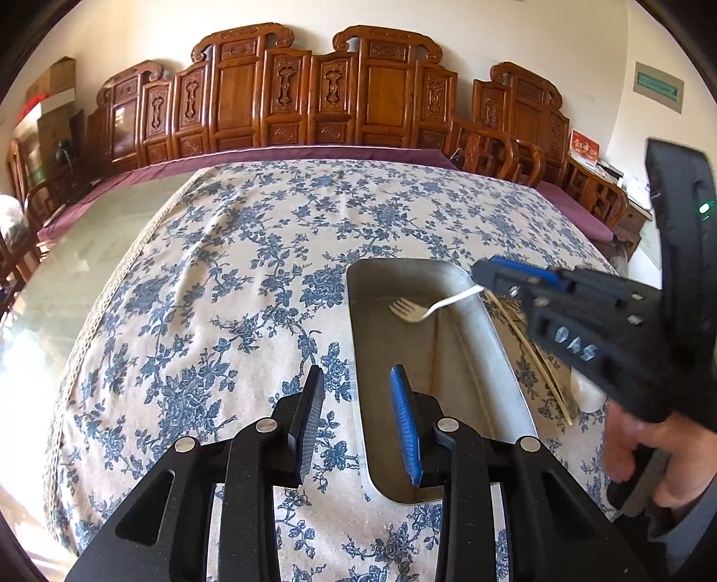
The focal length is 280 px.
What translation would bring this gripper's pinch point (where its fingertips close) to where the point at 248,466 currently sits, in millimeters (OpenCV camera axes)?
(-29, 8, -70)

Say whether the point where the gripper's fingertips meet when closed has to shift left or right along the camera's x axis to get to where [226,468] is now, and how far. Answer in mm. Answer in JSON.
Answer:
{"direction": "left", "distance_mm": 39}

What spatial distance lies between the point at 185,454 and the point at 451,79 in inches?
60.63

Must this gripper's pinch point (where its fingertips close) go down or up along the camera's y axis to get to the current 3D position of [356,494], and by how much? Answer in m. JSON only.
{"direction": "down", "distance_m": 0.101}

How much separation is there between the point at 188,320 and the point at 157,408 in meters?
0.102

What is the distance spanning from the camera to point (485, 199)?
544 mm

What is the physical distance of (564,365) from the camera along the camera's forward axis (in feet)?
0.829

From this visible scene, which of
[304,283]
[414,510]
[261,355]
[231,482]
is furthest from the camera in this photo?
[304,283]

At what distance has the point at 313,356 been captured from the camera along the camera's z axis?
0.243 metres

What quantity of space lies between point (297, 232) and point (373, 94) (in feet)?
3.550

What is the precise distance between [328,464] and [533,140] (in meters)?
1.735

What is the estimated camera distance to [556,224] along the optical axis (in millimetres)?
529

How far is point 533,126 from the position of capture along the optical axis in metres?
1.066

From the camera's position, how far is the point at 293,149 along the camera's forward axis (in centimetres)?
103.3

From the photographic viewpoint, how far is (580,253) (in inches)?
17.85

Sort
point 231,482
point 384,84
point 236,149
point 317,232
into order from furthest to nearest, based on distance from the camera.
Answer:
point 236,149 → point 384,84 → point 317,232 → point 231,482

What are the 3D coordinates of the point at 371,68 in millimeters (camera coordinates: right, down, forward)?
(63, -1088, 921)

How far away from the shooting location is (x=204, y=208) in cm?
41.9

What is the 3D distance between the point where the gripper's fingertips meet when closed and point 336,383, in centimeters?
10.4

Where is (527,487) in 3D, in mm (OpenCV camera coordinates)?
(44, 47, 49)

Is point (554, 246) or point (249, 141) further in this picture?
point (249, 141)

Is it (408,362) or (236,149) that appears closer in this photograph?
(408,362)

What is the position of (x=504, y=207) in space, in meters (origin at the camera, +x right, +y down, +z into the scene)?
(0.333, -0.221, 0.535)

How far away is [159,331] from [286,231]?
8.62 inches

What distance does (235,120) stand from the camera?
0.991 m

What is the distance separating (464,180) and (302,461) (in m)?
0.717

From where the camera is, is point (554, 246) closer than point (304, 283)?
No
